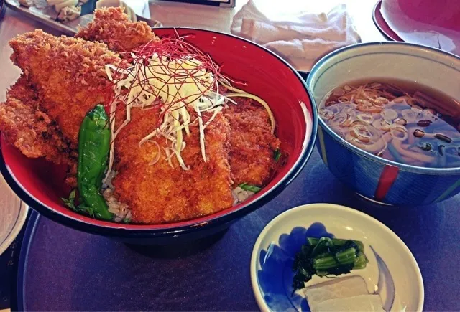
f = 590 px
Tell me the width of the fried pork cutlet at pixel <167, 180> in the real world. Answer in a sentence. The fried pork cutlet at pixel <167, 180> is roughly 0.059 m across.
For my lab report, what is the width of the green shishito pepper? Answer in a sentence. The real width of the green shishito pepper is roughly 0.014 m.
Can u tell how long the sliced green onion in soup at pixel <365, 133> is
Answer in a sentence. Based on the photo, the length of the sliced green onion in soup at pixel <365, 133> is estimated at 0.019 m.
wondering how long the green leafy garnish at pixel <327, 259> is
Answer in a sentence. The true length of the green leafy garnish at pixel <327, 259>, not its pixel size, is 0.039 m.
